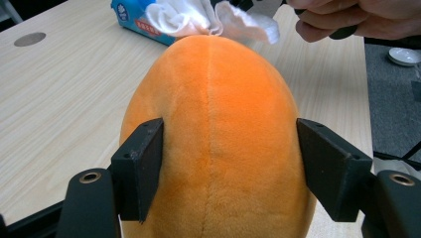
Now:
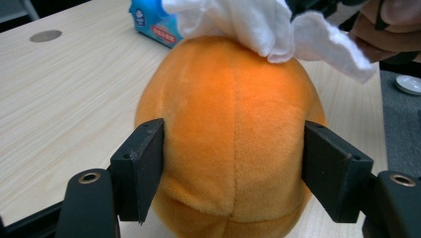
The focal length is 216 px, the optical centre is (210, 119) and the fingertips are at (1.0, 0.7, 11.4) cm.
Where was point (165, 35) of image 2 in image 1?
[149, 28]
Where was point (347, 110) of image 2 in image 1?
[333, 87]
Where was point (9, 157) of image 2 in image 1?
[8, 162]
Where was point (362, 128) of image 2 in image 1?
[348, 103]
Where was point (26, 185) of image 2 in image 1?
[27, 188]
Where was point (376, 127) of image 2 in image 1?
[361, 102]
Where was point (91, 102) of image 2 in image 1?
[82, 102]
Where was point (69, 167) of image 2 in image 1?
[66, 167]
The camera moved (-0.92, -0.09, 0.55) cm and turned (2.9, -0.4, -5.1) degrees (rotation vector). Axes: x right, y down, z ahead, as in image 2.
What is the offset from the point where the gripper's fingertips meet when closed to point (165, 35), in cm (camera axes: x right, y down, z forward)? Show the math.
Same point in image 1: (149, 28)
Lens distortion: small
Without the rotation = (149, 28) rotated by (-2.9, 0.4, 5.1) degrees = (159, 36)
Parallax in x = 159 − 165 = -6 px, too small to triangulate
Estimated depth ≈ 31.7 cm
Right of the camera = (x − centre x) × depth ÷ focal length = (165 − 210) × 31.7 ÷ 216 = -6.6 cm
Down from the camera = (y − centre y) × depth ÷ focal length = (35 − 119) × 31.7 ÷ 216 = -12.3 cm
From the fingertips = (right, down, depth) − fingertips = (-6.6, -12.3, 31.7) − (1.0, 0.7, 11.4) = (-7.6, -13.0, 20.3) cm
Would the fingertips close on that exact spot? no
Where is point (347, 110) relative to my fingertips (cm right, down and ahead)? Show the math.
Same point in image 1: (333, 87)
Lens distortion: small
Without the rotation = (333, 87) rotated by (-2.9, 0.4, 5.1) degrees = (336, 109)
Parallax in x = 336 − 347 = -11 px
Pixels from centre = 336 − 210 = 126 px
Depth = (focal length × move right − pixels from centre × move ahead) ÷ parallax = (216 × (-0.92) − 126 × 0.55) ÷ (-11) = (-198.72 − 69.3) ÷ (-11) = -268.02 ÷ (-11) = 24.4 cm
Right of the camera = (x − centre x) × depth ÷ focal length = (347 − 210) × 24.4 ÷ 216 = 15.5 cm
Down from the camera = (y − centre y) × depth ÷ focal length = (110 − 119) × 24.4 ÷ 216 = -1.0 cm
From the fingertips = (right, down, depth) − fingertips = (15.5, -1.0, 24.4) − (1.0, 0.7, 11.4) = (14.5, -1.7, 13.0) cm
Would the fingertips close on that exact spot? no
